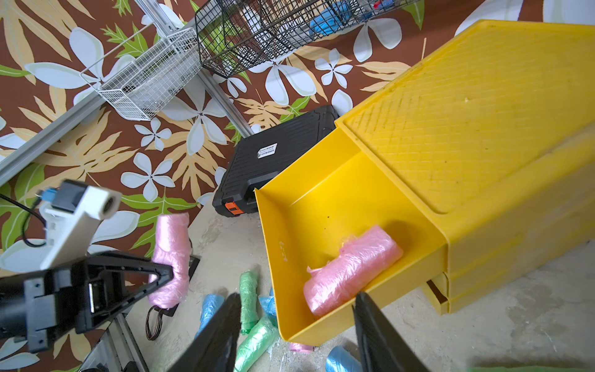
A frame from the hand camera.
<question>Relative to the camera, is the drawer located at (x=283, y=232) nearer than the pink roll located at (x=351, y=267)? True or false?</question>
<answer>false</answer>
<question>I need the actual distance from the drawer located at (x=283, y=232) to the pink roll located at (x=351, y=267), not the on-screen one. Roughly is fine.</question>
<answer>around 11 centimeters</answer>
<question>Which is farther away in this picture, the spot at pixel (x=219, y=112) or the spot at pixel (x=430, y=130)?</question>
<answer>the spot at pixel (x=219, y=112)</answer>
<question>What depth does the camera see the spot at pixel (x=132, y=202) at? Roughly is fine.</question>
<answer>around 64 centimeters</answer>
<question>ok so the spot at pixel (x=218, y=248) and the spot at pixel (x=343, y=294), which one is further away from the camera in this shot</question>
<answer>the spot at pixel (x=218, y=248)</answer>
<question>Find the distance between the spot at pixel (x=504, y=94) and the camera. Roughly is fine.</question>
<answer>around 18 centimeters</answer>
